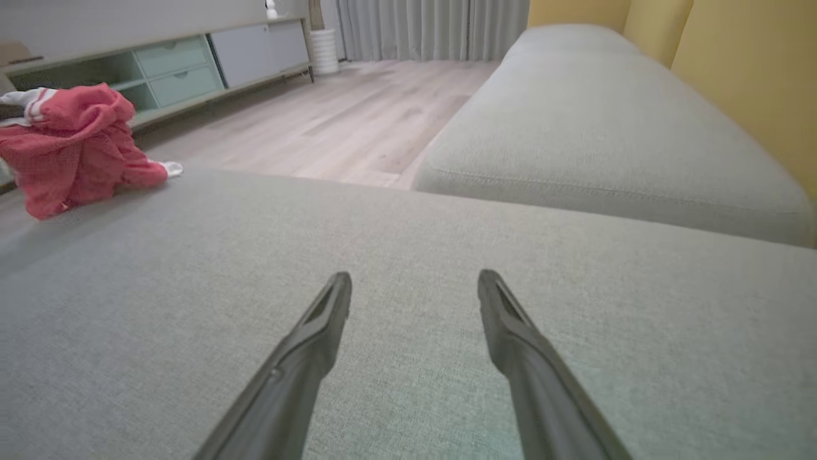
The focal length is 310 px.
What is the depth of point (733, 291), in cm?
20.7
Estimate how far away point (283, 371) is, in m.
0.070
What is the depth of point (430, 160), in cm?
52.5
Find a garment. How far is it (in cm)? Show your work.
Position in the image: (70, 147)
Opposite edges: (69, 88), (102, 199)
Span in the image = sqrt((102 - 69)**2 + (199 - 88)**2) = 116 px
True span ~ 13.0 cm
Depth = focal length * true span / span in the image = 310 * 13.0 / 116 = 34.7 cm
